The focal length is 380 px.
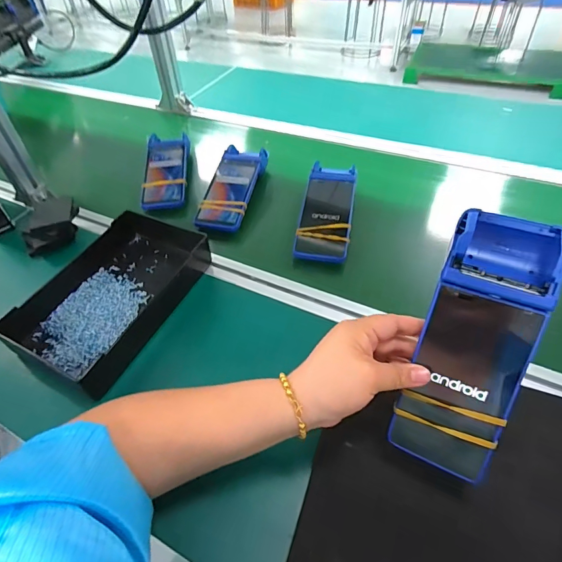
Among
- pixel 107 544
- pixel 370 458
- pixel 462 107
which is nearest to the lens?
pixel 107 544

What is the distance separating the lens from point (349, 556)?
1.148ft

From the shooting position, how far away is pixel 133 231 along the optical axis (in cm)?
61.5

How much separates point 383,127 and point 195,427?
4.513 ft

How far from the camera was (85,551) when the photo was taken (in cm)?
23.1

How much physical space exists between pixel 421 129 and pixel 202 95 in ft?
2.66

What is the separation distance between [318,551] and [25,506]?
24.3 centimetres

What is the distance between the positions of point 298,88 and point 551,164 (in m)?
0.90

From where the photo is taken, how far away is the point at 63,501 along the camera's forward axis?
25.0cm

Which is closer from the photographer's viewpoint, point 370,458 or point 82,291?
point 370,458

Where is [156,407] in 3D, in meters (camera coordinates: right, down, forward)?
(-0.110, 0.110, 0.337)

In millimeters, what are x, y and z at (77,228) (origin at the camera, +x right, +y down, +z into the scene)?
(-353, -92, 639)

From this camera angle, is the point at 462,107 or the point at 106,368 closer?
the point at 106,368

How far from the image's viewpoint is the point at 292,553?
350mm

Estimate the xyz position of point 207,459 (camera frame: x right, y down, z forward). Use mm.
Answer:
(-62, 146, 320)

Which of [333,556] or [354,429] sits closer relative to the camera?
[333,556]

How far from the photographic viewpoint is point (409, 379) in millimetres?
341

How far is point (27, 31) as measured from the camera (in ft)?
4.21

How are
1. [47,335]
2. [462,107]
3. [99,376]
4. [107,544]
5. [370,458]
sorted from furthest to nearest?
[462,107] → [47,335] → [99,376] → [370,458] → [107,544]

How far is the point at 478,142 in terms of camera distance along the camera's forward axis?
1364mm

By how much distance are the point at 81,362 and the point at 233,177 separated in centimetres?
39.2

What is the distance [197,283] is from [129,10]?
0.80 m

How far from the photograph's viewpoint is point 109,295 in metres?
0.54
